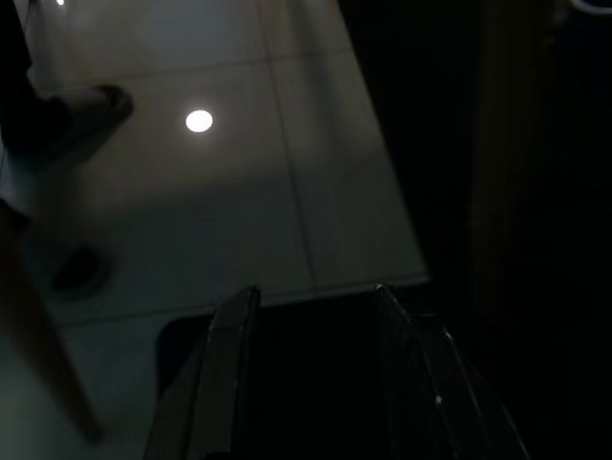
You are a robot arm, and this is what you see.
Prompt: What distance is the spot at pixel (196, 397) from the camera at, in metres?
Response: 0.072

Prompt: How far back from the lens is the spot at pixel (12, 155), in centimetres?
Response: 94.2

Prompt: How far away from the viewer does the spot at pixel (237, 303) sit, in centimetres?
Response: 9.6

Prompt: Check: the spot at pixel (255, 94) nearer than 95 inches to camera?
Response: yes

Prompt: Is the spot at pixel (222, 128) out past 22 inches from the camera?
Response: yes

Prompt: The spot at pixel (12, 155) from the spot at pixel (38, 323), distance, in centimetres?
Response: 61.8

